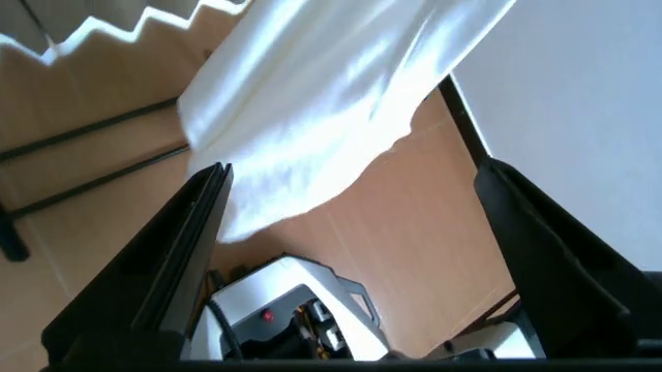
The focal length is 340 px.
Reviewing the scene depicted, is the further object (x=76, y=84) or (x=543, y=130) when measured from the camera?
(x=543, y=130)

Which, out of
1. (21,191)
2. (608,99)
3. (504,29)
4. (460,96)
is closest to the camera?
(21,191)

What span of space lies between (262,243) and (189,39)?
77.1 cm

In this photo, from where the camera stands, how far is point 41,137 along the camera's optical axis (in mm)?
974

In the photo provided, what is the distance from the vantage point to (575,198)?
4.452ft

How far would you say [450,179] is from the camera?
62.91 inches

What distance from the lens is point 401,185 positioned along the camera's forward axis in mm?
1478

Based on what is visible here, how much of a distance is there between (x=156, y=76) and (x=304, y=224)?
724mm

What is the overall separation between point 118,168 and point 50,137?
0.194 meters

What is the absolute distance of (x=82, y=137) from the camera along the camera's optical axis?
3.332 ft

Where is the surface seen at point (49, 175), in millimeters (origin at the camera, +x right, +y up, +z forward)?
(-816, 35, 969)

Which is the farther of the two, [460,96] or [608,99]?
[460,96]

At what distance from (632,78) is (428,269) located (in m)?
0.965

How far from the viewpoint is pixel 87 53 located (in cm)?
105.6

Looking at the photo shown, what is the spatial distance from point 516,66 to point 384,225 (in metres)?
0.822

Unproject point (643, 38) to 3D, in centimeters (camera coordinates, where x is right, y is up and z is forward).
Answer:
(93.2, 44.0, 99.1)

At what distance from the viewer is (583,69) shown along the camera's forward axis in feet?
3.743

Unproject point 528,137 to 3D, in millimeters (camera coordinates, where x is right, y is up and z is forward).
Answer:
(839, 208, 1412)

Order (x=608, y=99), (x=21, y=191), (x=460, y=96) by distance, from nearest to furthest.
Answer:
(x=21, y=191), (x=608, y=99), (x=460, y=96)

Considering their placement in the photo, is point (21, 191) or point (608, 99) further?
point (608, 99)

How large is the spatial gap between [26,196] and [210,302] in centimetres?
62.2

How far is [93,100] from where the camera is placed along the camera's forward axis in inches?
41.02

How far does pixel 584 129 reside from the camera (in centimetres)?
121.9
